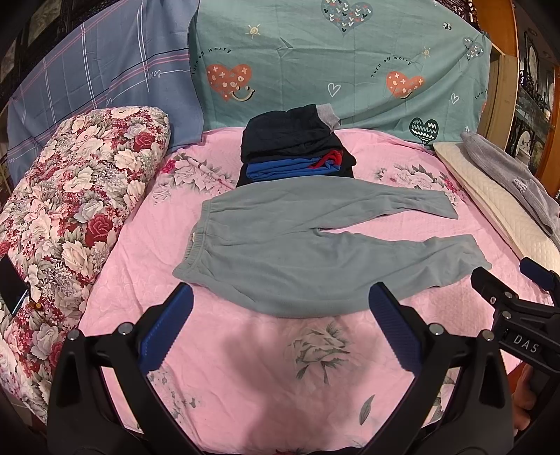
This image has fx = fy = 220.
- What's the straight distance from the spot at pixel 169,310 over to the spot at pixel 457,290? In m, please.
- 0.427 m
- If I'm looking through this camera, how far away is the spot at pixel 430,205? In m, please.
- 0.436 m
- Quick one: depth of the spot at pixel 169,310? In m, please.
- 0.080 m
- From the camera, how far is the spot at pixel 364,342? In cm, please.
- 23.6 cm
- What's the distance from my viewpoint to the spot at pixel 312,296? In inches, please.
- 11.7 in
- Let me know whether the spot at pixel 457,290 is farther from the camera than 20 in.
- No
